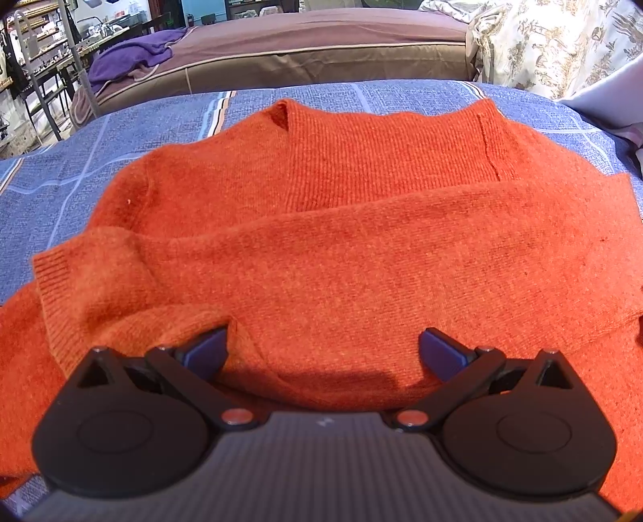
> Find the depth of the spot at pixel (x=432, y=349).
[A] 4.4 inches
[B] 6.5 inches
[A] 4.4 inches
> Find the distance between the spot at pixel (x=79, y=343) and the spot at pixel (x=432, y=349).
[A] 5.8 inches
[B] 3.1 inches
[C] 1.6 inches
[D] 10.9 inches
[A] 5.8 inches
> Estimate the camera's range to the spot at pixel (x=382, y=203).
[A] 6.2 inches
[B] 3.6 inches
[A] 6.2 inches
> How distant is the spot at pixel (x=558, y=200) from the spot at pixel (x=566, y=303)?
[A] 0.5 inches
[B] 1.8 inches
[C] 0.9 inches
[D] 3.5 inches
[D] 3.5 inches
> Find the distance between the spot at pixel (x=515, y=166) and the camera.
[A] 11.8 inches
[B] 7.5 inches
[B] 7.5 inches
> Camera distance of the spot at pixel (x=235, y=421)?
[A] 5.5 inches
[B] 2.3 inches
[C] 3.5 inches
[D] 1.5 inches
[B] 2.3 inches
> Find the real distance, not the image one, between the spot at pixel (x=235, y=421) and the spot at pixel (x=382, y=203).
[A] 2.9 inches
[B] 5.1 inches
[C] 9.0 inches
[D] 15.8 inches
[B] 5.1 inches
